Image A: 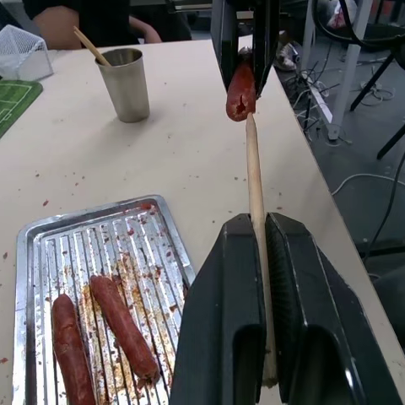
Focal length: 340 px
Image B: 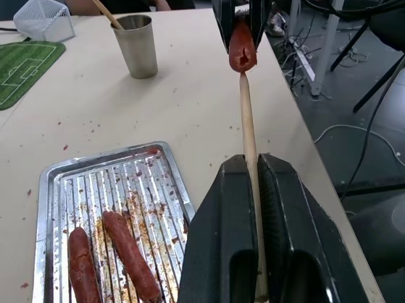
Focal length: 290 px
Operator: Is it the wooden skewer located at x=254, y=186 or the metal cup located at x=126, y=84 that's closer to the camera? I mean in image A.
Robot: Looks like the wooden skewer.
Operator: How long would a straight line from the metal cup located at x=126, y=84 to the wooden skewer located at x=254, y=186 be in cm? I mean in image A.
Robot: Approximately 40.4 centimetres.
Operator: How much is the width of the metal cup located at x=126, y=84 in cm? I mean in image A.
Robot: Just about 5.4 centimetres.
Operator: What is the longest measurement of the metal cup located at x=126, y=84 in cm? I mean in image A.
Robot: Roughly 10.0 centimetres.
